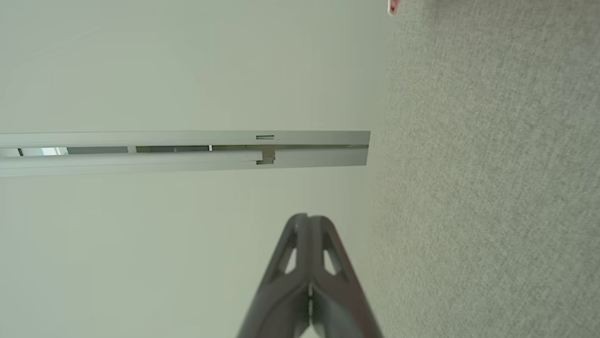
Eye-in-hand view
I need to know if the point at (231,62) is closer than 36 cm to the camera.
Nope.
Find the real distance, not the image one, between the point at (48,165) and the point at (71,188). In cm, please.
Looks like 5.6 cm.
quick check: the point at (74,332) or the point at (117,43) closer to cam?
The point at (117,43), it seems.
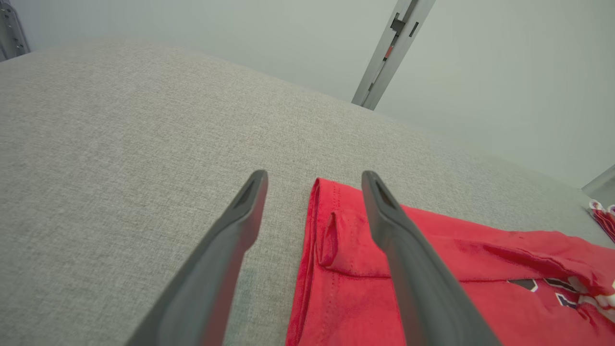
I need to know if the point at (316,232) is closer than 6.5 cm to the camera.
Nope.
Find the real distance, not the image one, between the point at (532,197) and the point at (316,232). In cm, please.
Looks like 37.2 cm.
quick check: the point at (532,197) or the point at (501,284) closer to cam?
The point at (501,284), it seems.
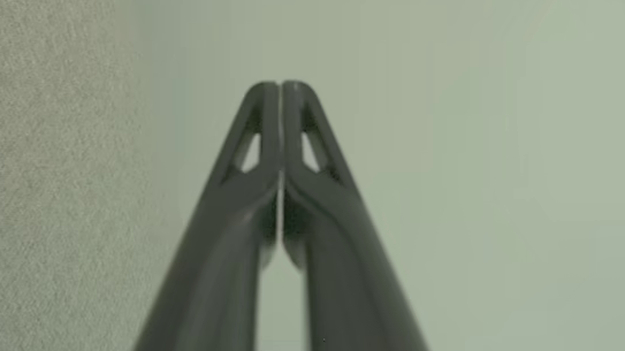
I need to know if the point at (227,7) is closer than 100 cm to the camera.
Yep.
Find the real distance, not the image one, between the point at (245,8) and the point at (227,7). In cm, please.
Looks like 2.4 cm.
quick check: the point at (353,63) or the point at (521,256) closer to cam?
The point at (353,63), it seems.
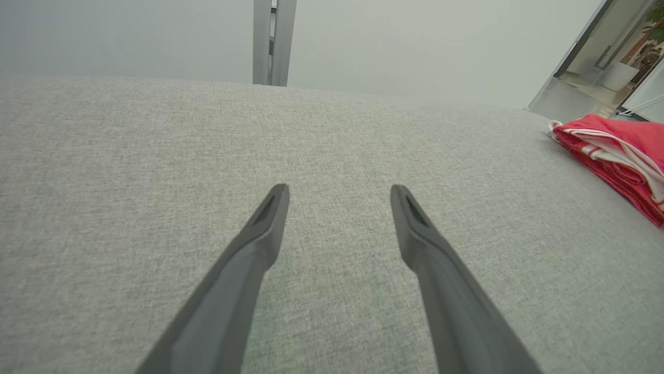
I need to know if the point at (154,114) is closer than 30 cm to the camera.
Yep.
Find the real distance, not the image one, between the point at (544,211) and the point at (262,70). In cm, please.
Looks like 53.8 cm.
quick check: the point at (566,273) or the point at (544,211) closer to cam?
The point at (566,273), it seems.
